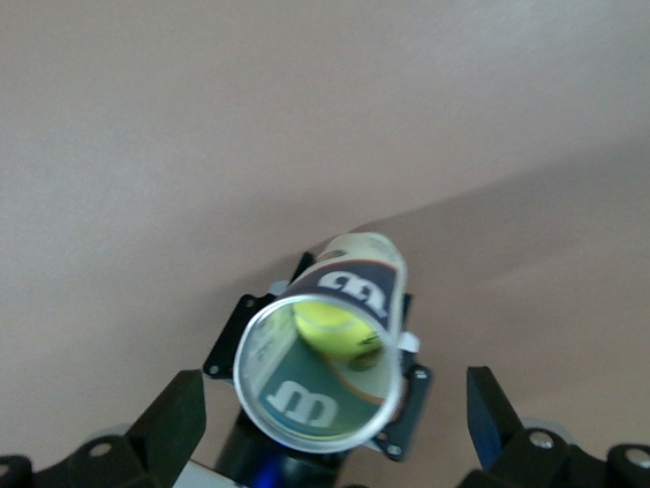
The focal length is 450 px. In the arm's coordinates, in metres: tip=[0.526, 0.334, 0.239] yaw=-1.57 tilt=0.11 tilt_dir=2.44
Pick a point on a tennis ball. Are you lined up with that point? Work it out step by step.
Tennis ball: at (333, 328)
Where the gripper would land: (369, 227)
Error right in the image ~ -0.014 m
Error up in the image ~ -0.025 m
Image right, in the arm's axes = (cos(yaw), sin(yaw)) = (cos(-1.57), sin(-1.57)) = (0.001, -1.000)
Image up, in the arm's axes = (-sin(yaw), cos(yaw)) = (1.000, 0.001)
Move = error right * image right + error up * image up = -0.014 * (0.001, -1.000) + (-0.025) * (1.000, 0.001) = (-0.025, 0.014) m
Target = tip + move = (0.526, 0.334) + (-0.025, 0.014) = (0.501, 0.348) m
Distance to move = sqrt((-0.025)**2 + 0.014**2) = 0.029 m
Lined up (within 0.02 m)? 0.029 >= 0.02, so no
